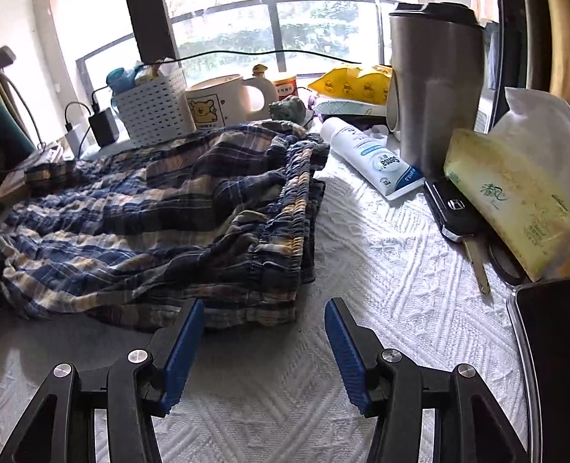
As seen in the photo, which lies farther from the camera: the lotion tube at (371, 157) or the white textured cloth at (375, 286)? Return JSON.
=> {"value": "lotion tube"}
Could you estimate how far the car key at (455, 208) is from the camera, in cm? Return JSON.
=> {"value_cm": 17}
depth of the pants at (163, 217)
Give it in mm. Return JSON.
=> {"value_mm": 176}
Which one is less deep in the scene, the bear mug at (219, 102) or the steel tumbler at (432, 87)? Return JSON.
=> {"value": "steel tumbler"}
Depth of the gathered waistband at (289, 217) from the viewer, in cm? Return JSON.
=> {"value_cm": 14}
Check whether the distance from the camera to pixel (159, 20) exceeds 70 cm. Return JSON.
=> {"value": false}
